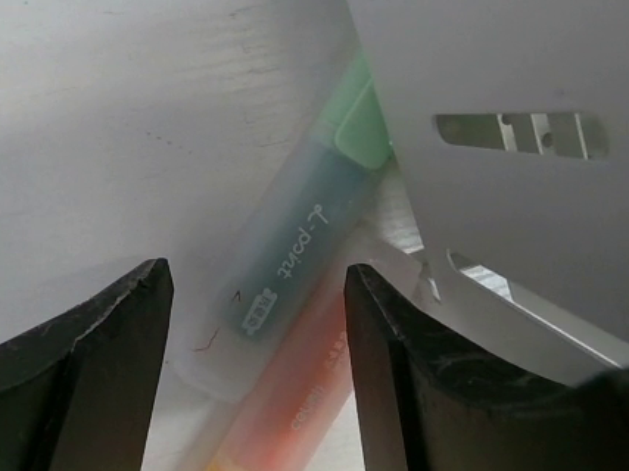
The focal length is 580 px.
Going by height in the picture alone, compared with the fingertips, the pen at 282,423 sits lower.
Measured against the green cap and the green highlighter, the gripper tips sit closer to the green highlighter.
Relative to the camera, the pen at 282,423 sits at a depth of 16.2 cm.
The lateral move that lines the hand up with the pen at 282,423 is 0.7 cm right.
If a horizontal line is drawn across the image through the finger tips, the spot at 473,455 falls below it.
